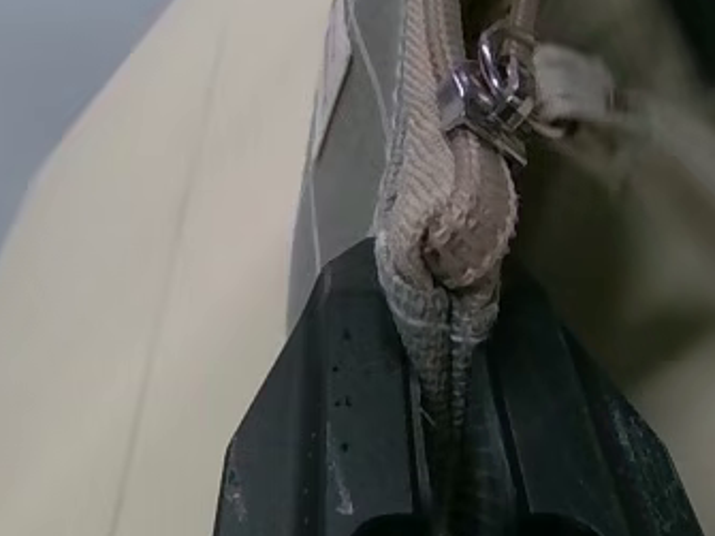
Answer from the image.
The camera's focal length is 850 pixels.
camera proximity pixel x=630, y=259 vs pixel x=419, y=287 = pixel x=419, y=287
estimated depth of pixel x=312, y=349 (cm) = 7
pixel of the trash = trash not found
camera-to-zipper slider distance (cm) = 7
